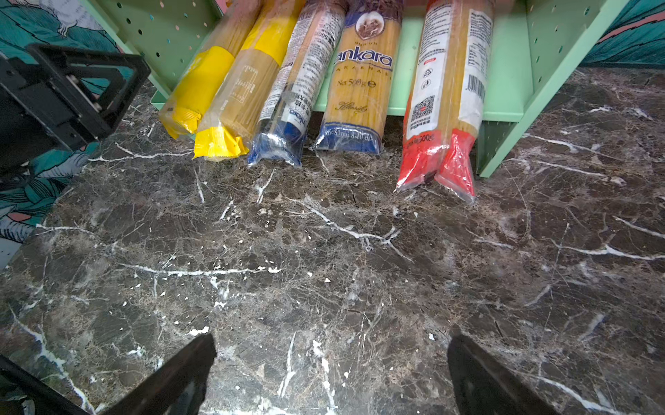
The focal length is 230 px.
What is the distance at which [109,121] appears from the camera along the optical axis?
209mm

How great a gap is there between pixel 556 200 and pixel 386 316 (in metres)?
0.287

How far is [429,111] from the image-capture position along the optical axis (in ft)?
0.750

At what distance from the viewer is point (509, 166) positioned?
0.361 m

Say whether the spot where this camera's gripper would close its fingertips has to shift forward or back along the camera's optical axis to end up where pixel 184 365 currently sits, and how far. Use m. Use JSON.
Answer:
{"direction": "back", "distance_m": 0.018}

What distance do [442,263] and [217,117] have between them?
1.108 ft

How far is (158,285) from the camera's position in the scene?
15.15 inches

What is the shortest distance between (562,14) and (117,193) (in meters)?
0.734

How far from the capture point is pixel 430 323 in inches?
11.72

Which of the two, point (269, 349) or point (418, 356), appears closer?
point (418, 356)

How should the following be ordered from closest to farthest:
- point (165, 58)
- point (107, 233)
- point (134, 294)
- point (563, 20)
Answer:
point (563, 20) < point (165, 58) < point (134, 294) < point (107, 233)

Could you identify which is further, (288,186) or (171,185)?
(171,185)

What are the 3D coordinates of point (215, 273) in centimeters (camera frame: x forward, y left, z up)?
(37.6, 18.4, -8.9)

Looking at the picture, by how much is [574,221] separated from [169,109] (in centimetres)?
55.4

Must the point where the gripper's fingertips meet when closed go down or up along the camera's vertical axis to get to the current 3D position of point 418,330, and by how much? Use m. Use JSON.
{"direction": "down", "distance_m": 0.087}

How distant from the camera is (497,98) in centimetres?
26.0

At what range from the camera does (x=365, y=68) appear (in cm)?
27.0

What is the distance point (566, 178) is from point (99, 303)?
75.8 centimetres

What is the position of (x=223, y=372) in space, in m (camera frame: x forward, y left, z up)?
(0.318, 0.144, -0.201)

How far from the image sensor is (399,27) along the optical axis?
310 mm

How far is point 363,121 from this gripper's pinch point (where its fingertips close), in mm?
207

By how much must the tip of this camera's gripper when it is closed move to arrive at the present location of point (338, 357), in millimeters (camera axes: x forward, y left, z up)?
(206, -13, -122)

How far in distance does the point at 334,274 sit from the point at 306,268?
0.142 feet

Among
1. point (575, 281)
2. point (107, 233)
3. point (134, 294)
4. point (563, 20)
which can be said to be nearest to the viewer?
point (563, 20)

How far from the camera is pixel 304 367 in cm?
30.3

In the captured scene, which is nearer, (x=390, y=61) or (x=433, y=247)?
(x=390, y=61)

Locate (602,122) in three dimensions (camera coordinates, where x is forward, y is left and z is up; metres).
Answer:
(0.362, -0.423, 0.135)
